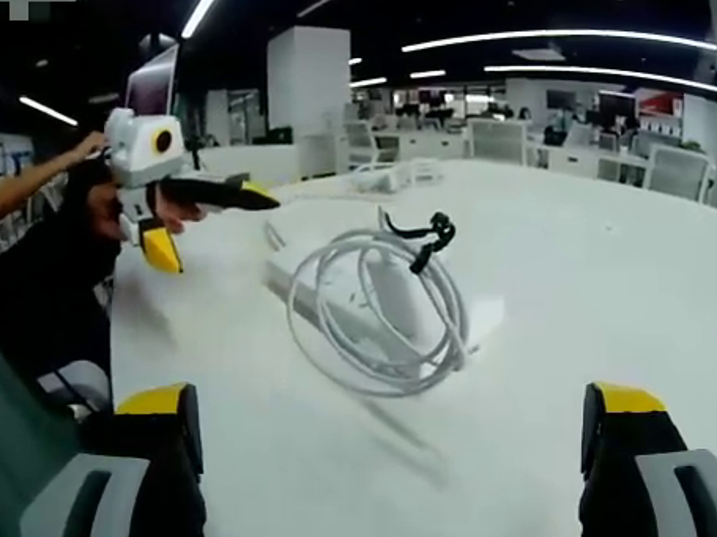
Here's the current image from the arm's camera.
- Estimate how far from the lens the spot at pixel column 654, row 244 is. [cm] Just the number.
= 34.0
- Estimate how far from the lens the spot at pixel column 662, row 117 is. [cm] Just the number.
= 319.2
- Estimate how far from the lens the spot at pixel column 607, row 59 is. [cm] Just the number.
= 324.1
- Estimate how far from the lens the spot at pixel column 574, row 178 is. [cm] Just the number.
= 78.0
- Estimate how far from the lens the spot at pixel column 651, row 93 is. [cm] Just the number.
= 317.5
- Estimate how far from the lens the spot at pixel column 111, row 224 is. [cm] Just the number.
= 29.2
